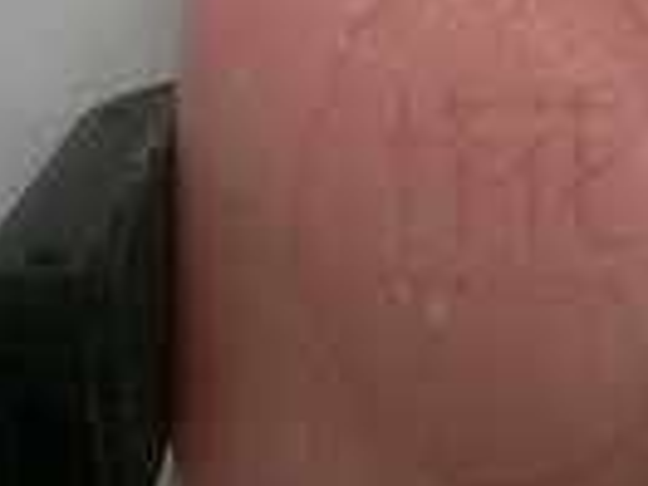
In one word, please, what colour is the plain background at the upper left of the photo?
Grey

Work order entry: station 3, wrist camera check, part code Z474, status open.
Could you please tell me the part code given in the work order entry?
Part code Z474

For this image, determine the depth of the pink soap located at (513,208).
0.074 meters

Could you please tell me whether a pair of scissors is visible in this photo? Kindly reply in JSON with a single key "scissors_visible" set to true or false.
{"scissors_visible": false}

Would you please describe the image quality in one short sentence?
The image is rather blurry and dimly lit.

